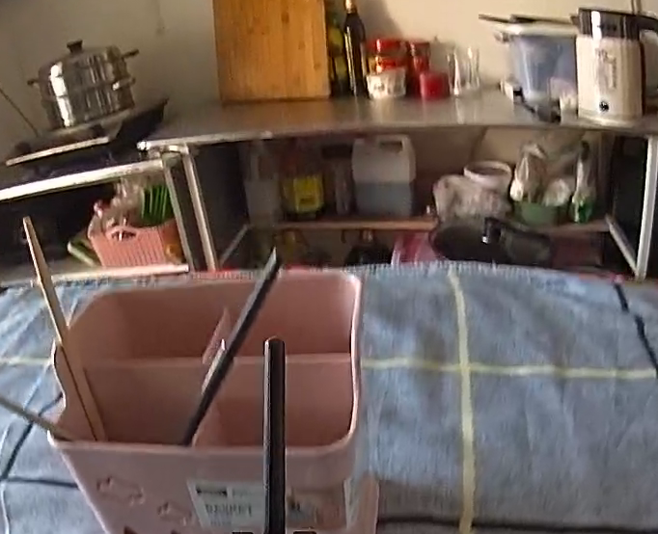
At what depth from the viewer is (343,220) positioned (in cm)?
160.0

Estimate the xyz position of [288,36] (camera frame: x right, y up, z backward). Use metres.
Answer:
(-0.091, 0.622, -1.502)

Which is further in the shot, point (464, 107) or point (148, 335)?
point (464, 107)

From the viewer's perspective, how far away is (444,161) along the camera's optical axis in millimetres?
1620

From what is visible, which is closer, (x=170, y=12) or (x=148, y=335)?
(x=148, y=335)

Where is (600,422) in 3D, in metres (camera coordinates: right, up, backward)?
(0.190, -0.097, -0.370)

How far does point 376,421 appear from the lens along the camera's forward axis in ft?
1.301

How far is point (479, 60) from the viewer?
4.847 ft

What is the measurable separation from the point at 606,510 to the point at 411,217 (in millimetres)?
1297

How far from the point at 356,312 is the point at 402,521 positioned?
13.7 centimetres

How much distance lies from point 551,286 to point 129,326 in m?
0.389

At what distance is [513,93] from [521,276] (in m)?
1.002

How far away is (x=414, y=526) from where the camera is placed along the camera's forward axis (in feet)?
1.021

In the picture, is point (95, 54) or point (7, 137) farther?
point (7, 137)

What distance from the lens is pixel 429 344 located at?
0.475 metres

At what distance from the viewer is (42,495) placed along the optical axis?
13.81 inches

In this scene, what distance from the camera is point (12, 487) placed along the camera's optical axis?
362 millimetres

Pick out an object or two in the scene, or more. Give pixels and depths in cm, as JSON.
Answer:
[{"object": "black chopstick", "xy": [235, 342], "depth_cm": 20.0}, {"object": "pink four-compartment basket", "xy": [126, 498], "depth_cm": 26.0}]
